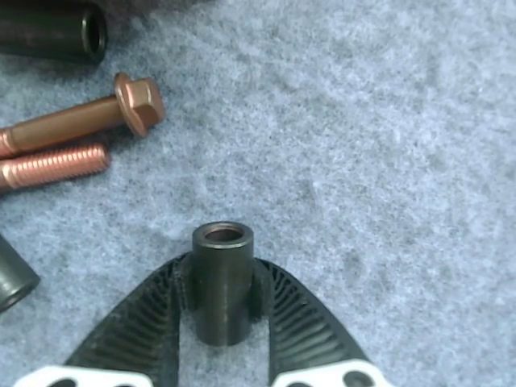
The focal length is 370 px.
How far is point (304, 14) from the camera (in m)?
0.134
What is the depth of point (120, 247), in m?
0.131
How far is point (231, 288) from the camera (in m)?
0.106
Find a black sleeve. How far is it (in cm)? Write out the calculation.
Location: (221, 283)
Opposite edges: (217, 221), (228, 346)
Size in the image = √((228 − 217)² + (346 − 221)²) = 125 px
True size ≈ 3.7 cm
Depth = focal length × true size / size in the image = 370 × 3.7 / 125 = 11.0 cm
